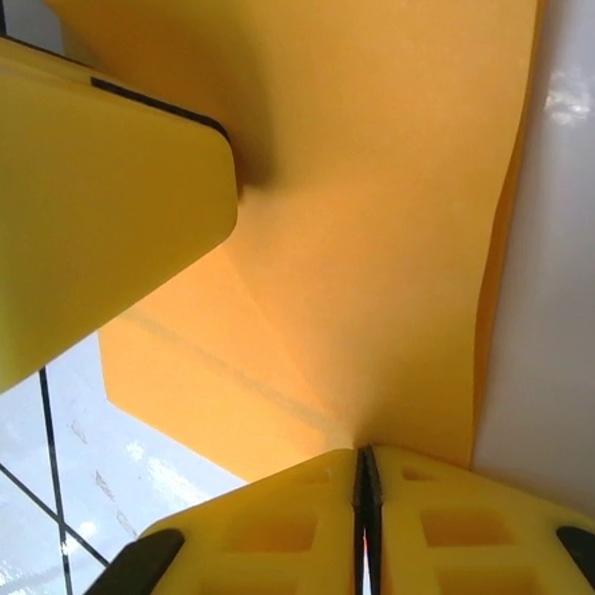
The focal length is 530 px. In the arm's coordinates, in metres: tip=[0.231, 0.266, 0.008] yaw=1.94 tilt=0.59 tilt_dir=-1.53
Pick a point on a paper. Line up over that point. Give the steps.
Paper: at (359, 222)
Spot straight below the gripper: (372, 472)
Offset right in the image: about 0.000 m
Offset up in the image: about 0.045 m
Image right, in the arm's axes = (cos(yaw), sin(yaw)) = (cos(1.94), sin(1.94)) = (-0.361, 0.933)
Image up, in the arm's axes = (-sin(yaw), cos(yaw)) = (-0.933, -0.361)
Move = offset right * image right + offset up * image up = 0.000 * (-0.361, 0.933) + 0.045 * (-0.933, -0.361) = (-0.042, -0.016) m
Target = tip + move = (0.231, 0.266) + (-0.042, -0.016) = (0.189, 0.250) m
Length of the move = sqrt((-0.042)^2 + (-0.016)^2) = 0.045 m
Lined up already (within 0.02 m)? 0.045 >= 0.02, so no
